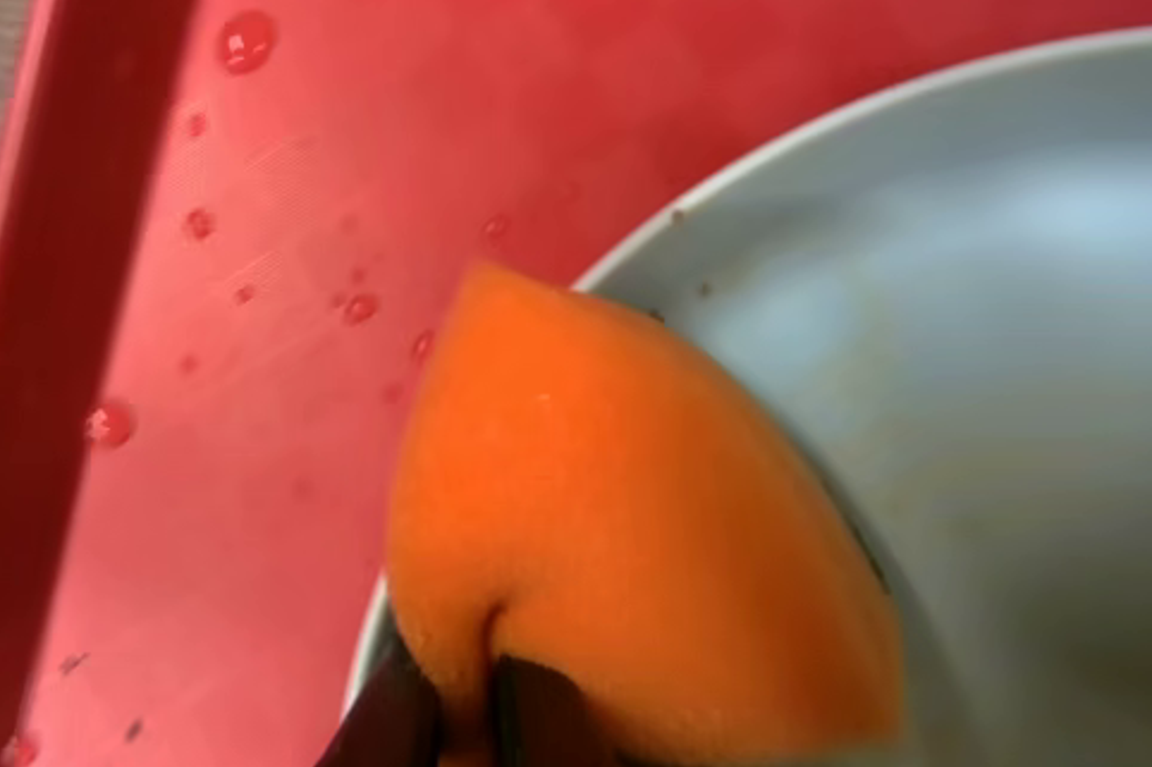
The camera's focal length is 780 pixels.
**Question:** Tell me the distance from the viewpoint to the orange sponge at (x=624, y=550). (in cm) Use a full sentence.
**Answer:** The camera is separated from the orange sponge at (x=624, y=550) by 8.6 cm.

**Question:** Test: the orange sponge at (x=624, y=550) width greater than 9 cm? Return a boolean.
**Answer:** False

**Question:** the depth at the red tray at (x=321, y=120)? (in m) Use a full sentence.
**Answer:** The distance between the lens and the red tray at (x=321, y=120) is 0.114 m.

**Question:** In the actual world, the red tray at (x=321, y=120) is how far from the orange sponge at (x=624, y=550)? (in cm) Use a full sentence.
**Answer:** Measured in 3D, the distance from the red tray at (x=321, y=120) to the orange sponge at (x=624, y=550) is 7.5 cm.

